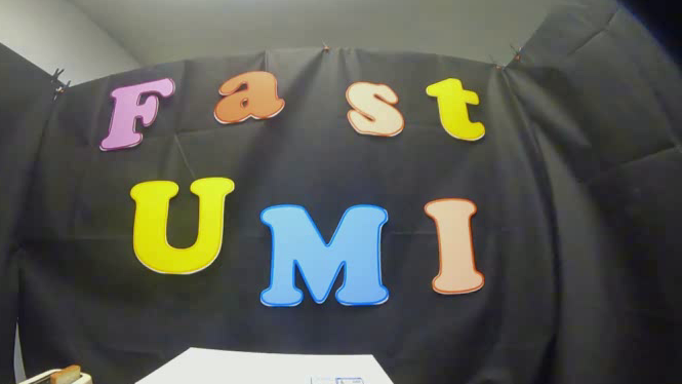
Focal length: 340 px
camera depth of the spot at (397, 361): 30.2 inches.
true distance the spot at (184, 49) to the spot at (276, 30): 28.3 inches.
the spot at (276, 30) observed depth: 81.5 inches.
